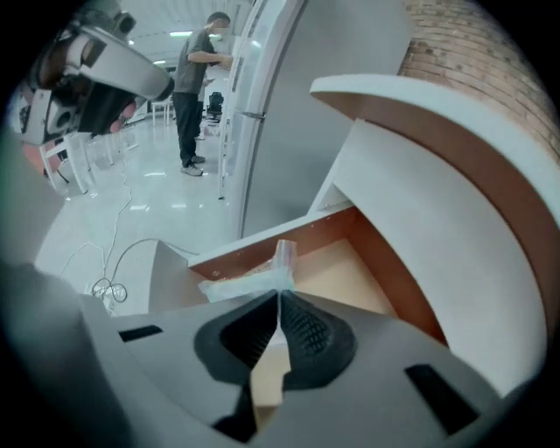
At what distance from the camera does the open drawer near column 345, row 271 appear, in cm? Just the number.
22.9
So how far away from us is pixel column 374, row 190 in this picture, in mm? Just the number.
109
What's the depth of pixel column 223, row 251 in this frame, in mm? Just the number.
168
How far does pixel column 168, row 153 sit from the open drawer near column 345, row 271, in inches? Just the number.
111.0
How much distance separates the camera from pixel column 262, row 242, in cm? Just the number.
17.7
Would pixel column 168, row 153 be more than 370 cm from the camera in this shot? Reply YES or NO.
NO.
